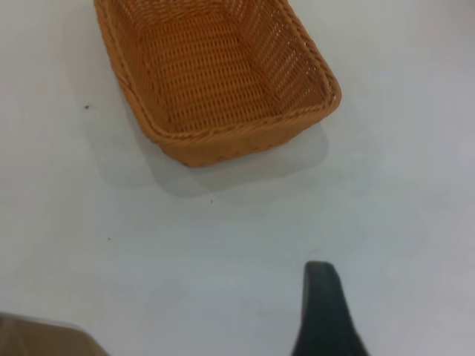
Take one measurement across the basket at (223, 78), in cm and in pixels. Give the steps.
Physical size ≈ 20.1 cm
Edges: (123, 90), (311, 40)
Size in pixels = sqrt((311 - 123)^2 + (90 - 40)^2) = 195 px
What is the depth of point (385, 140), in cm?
51.9
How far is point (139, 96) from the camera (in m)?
0.414
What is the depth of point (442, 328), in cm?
41.5
